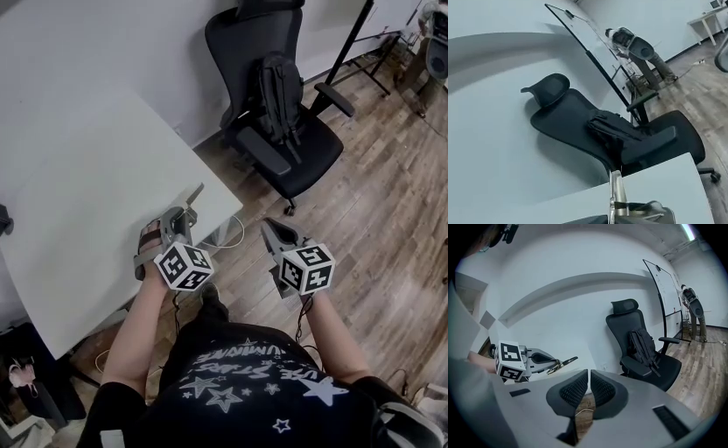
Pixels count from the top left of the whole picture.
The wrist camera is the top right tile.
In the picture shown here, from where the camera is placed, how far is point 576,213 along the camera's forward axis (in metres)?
0.279

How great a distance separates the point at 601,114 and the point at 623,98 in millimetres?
549

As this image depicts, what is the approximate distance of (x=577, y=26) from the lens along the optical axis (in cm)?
160.4

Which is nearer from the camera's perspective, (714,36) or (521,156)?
(521,156)

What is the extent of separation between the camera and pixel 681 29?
140.13 inches

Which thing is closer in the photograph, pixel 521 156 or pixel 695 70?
pixel 521 156

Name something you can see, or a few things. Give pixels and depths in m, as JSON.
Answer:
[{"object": "chair", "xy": [647, 146], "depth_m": 0.501}]

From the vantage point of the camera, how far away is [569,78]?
145.1 centimetres

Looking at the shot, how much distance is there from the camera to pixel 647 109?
95.62 inches

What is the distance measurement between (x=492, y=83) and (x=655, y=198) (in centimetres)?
91.0

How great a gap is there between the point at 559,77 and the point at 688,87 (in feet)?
6.864

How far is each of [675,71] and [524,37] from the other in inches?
127.20

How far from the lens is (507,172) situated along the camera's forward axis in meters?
0.542

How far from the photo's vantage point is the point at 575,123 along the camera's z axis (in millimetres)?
823

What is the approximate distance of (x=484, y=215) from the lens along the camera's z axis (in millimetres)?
368

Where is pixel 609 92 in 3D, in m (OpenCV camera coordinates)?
(0.321, -0.304, 2.177)

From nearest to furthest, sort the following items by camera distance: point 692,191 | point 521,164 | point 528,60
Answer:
point 692,191 → point 521,164 → point 528,60

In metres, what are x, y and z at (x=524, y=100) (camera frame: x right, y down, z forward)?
(-0.385, -0.078, 0.859)
